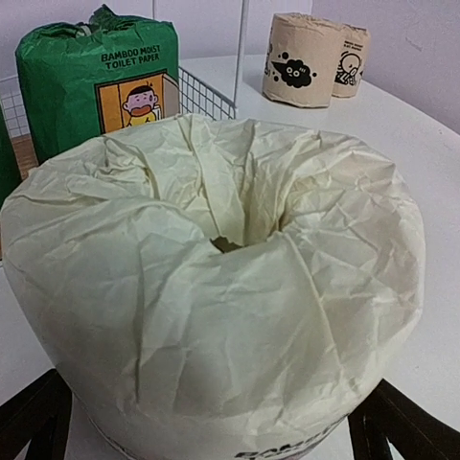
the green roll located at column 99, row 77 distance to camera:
169 mm
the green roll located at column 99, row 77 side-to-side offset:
65 mm left
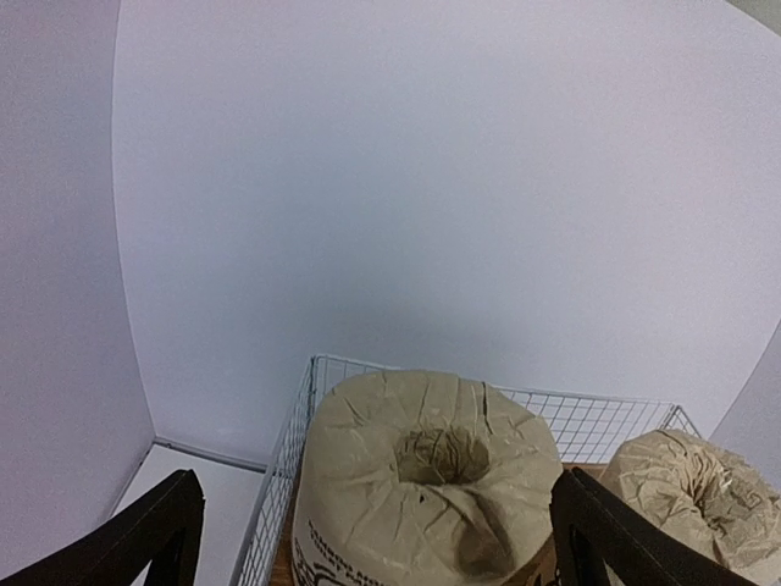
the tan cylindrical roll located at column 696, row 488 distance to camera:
135 mm
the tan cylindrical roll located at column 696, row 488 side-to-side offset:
144 mm right
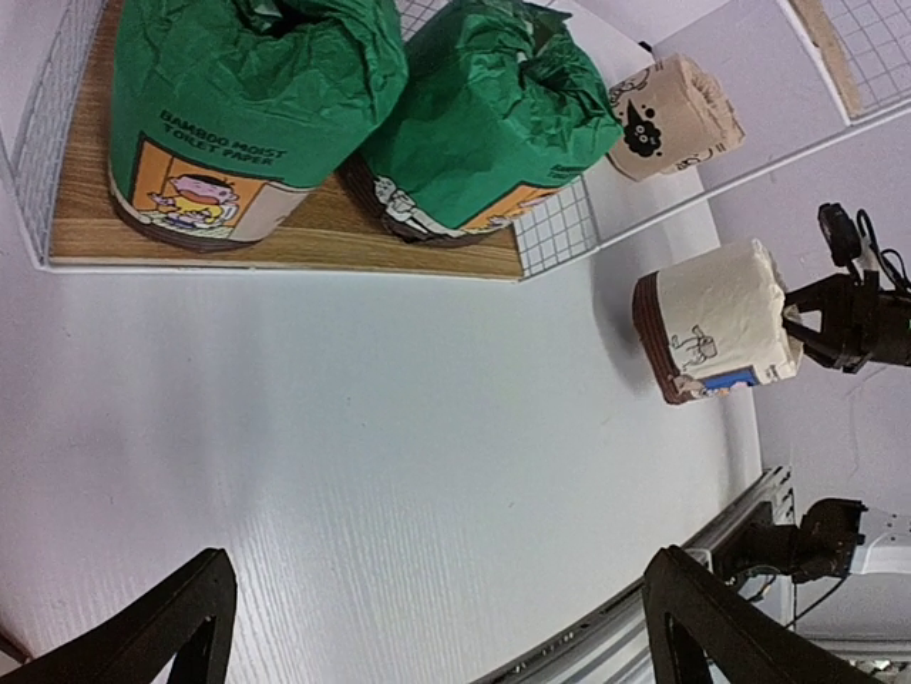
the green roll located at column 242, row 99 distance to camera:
117 mm
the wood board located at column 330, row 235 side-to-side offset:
61 mm left
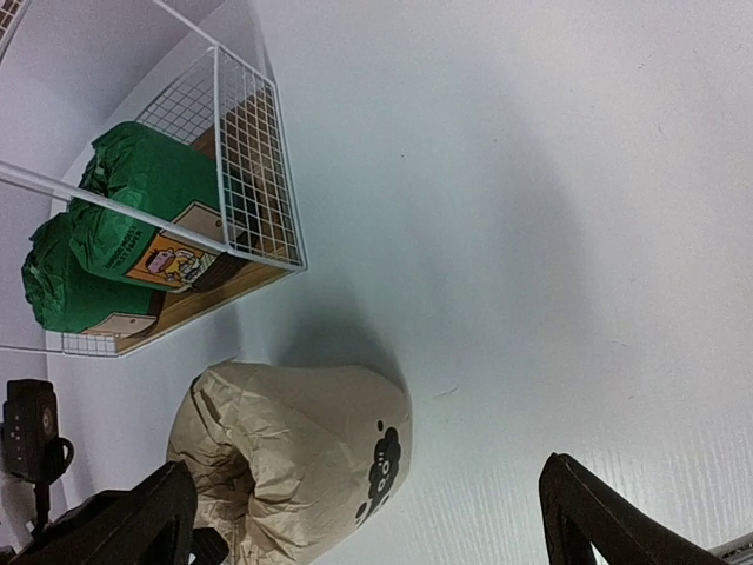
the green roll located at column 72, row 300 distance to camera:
278 mm
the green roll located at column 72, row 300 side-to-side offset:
246 mm left
